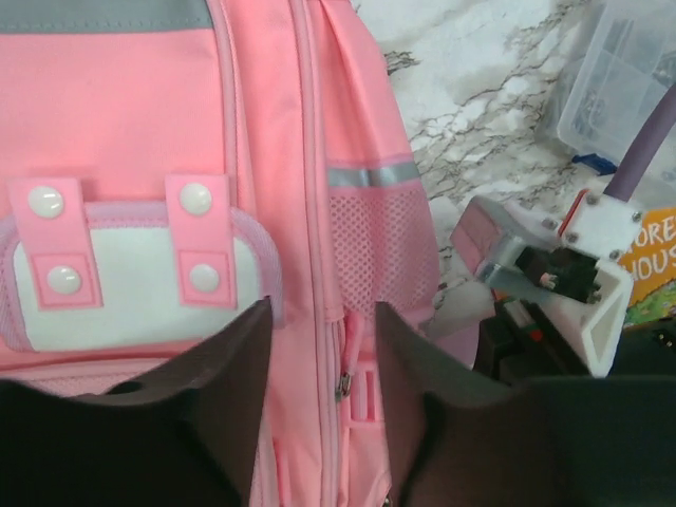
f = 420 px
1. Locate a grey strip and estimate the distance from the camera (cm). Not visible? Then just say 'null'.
column 370, row 175, 17.5 centimeters
